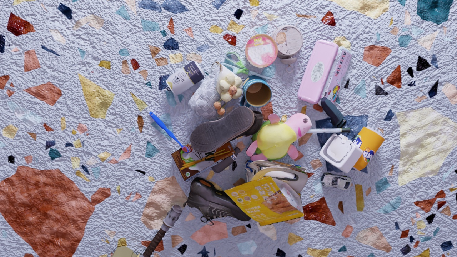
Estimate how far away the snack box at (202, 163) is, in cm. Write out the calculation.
Edges: (179, 173), (230, 143)
Real size ≈ 19.1 cm
Size in the image = √((230 − 179)² + (173 − 143)²) = 59 px
Focal length ≈ 330 px
Distance from the camera = focal length × real size ÷ size in the image = 330 × 19.1 ÷ 59 = 106.8 cm
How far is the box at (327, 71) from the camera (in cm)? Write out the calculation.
Edges: (335, 43), (312, 103)
Real size ≈ 20.8 cm
Size in the image = √((335 − 312)² + (103 − 43)²) = 64 px
Distance from the camera = focal length × real size ÷ size in the image = 330 × 20.8 ÷ 64 = 107.2 cm
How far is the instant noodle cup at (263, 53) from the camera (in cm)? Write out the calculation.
Edges: (261, 33), (261, 68)
Real size ≈ 10.5 cm
Size in the image = 68 − 33 = 35 px
Distance from the camera = focal length × real size ÷ size in the image = 330 × 10.5 ÷ 35 = 99.0 cm
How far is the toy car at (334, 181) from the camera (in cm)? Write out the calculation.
Edges: (321, 178), (350, 184)
Real size ≈ 10.5 cm
Size in the image = √((350 − 321)² + (184 − 178)²) = 30 px
Distance from the camera = focal length × real size ÷ size in the image = 330 × 10.5 ÷ 30 = 115.5 cm
